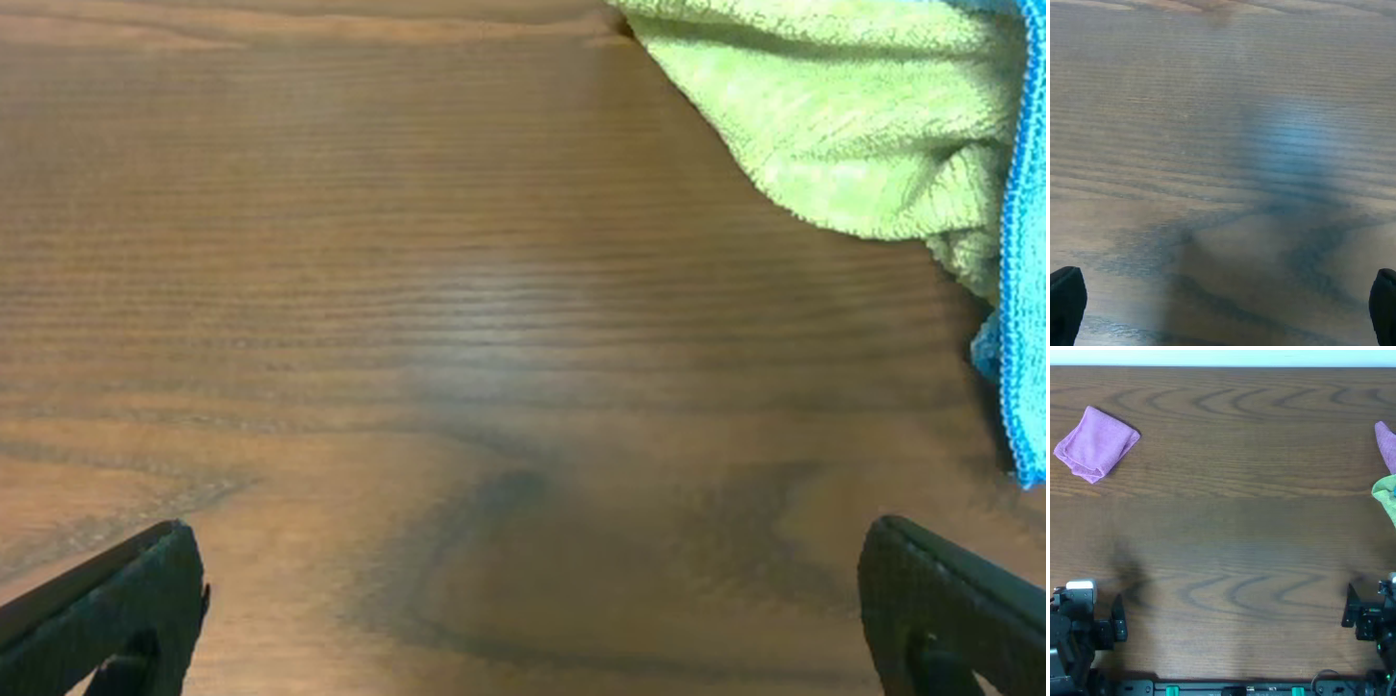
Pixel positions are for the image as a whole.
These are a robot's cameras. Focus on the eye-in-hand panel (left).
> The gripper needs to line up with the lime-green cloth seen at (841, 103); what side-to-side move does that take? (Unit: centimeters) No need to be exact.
right: 10
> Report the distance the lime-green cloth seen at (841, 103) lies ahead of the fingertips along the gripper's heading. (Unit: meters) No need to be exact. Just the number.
0.16
